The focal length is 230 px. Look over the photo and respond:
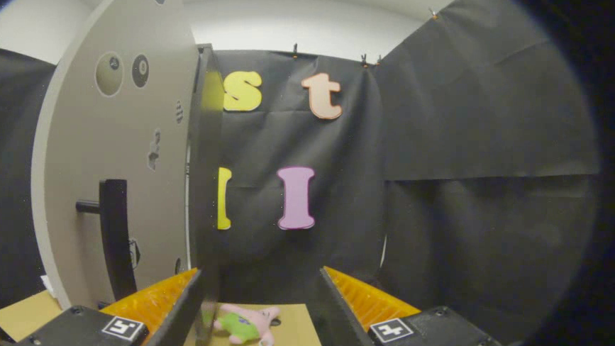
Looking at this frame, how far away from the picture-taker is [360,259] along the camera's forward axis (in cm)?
95.3

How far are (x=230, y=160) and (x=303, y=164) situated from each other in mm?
310

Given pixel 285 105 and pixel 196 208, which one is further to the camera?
pixel 285 105

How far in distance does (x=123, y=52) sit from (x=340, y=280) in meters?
0.30

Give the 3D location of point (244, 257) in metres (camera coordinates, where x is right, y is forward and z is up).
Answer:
(-0.262, 0.905, -0.425)

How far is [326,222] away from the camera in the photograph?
963 millimetres

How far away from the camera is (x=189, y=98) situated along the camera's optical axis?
0.39m

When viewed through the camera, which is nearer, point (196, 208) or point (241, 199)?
point (196, 208)

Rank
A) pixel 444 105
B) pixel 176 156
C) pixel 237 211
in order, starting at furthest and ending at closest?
pixel 237 211, pixel 444 105, pixel 176 156

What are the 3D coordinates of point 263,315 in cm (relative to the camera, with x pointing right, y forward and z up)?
(-11.5, 59.5, -52.9)

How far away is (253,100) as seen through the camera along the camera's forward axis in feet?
3.12

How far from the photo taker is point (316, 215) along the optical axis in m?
0.96

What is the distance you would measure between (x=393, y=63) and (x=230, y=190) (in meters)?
1.00

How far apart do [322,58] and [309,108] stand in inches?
13.90

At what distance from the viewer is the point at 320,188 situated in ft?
3.19

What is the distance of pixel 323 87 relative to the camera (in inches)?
40.01

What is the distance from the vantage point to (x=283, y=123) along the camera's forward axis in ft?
3.19
